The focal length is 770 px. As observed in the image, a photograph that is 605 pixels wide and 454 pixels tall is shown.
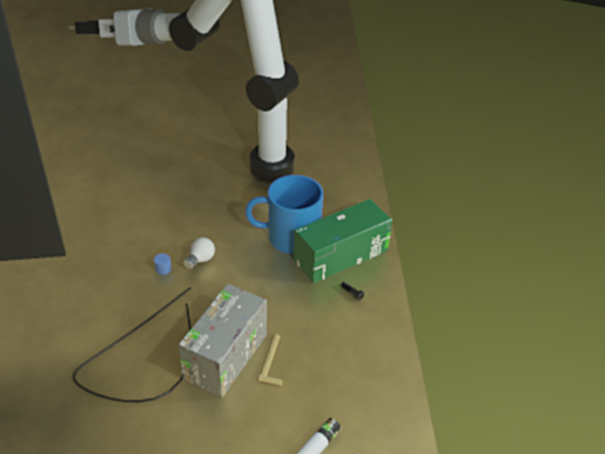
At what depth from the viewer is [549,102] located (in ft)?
9.222

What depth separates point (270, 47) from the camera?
1204 mm

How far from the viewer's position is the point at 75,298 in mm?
1144

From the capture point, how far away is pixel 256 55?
1213mm

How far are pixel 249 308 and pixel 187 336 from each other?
95 mm

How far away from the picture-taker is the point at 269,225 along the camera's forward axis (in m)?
1.225

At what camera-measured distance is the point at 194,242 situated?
3.910 ft

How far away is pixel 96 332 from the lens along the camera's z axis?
1.098 metres

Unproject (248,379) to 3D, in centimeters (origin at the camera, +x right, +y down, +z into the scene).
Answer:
(-7.4, 20.9, 104.8)

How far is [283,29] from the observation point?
1.752m

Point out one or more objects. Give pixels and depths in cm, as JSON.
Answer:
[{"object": "mug", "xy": [287, 219], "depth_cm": 118.0}, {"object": "hex key", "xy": [268, 362], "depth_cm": 106.1}, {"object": "box", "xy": [223, 340], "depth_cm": 99.9}]

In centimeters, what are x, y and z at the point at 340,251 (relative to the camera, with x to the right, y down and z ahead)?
(5.6, 3.7, 116.9)

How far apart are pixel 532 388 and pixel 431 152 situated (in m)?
0.942
